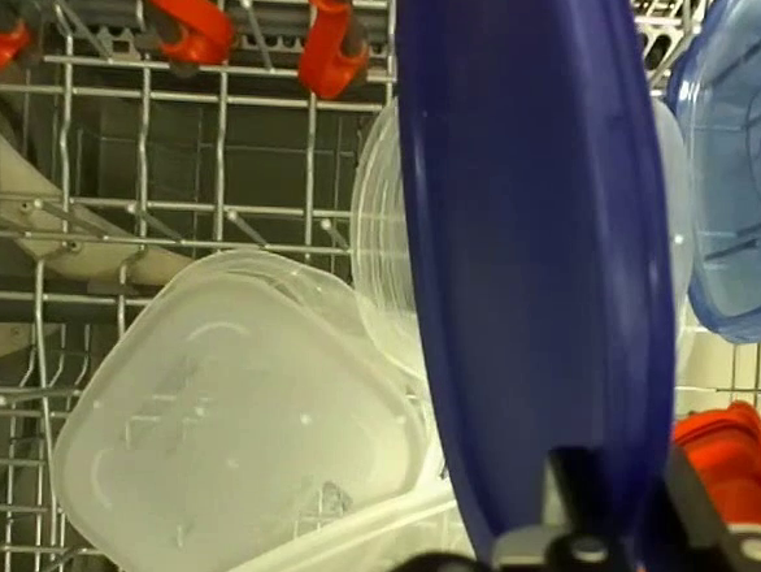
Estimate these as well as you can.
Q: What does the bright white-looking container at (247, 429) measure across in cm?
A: 15.1 cm wide.
